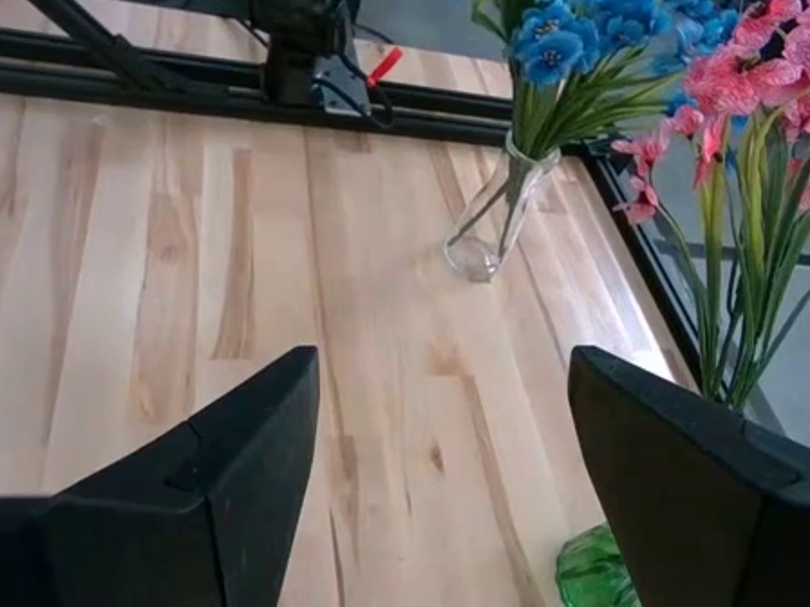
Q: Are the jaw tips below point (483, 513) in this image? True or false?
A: False
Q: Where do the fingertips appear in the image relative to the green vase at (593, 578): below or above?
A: Above
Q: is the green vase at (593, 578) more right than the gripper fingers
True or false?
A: True
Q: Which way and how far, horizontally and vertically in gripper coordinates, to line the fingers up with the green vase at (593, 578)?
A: 11.5 centimeters right / 26.8 centimeters down
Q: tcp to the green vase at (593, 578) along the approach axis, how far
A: 19.5 centimeters
